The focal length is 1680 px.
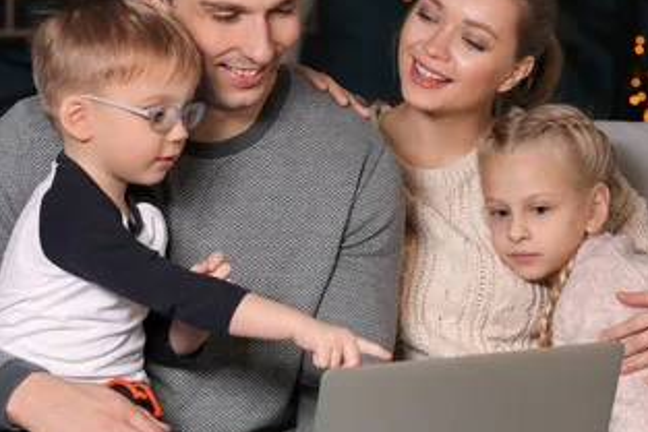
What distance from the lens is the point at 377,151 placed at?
2048 millimetres

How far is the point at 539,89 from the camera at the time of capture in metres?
2.31

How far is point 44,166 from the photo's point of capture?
6.26 ft

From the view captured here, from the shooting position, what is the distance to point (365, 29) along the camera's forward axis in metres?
5.99

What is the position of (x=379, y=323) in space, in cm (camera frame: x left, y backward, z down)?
(-7, -199, 13)

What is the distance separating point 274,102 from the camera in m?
2.03

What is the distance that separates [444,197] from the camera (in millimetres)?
2207

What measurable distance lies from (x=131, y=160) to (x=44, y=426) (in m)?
0.30

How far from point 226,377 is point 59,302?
0.93ft

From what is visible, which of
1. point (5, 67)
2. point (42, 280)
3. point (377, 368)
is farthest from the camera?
point (5, 67)

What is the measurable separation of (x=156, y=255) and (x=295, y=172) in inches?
12.6

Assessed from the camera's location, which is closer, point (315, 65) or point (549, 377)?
point (549, 377)

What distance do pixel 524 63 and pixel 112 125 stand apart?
2.29 ft

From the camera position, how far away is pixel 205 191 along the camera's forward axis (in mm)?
1982

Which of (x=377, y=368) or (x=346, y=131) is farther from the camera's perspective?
(x=346, y=131)

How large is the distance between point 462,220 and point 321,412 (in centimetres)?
73

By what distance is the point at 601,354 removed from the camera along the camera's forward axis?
1622 millimetres

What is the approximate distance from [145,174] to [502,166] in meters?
0.54

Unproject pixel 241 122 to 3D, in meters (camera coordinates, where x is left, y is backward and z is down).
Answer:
(0.10, -2.00, -0.11)

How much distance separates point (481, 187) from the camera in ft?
7.20

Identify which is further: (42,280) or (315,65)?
(315,65)

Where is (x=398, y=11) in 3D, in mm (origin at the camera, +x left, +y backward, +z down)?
(-265, -5975, -729)

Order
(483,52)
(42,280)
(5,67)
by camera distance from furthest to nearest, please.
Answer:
(5,67) → (483,52) → (42,280)
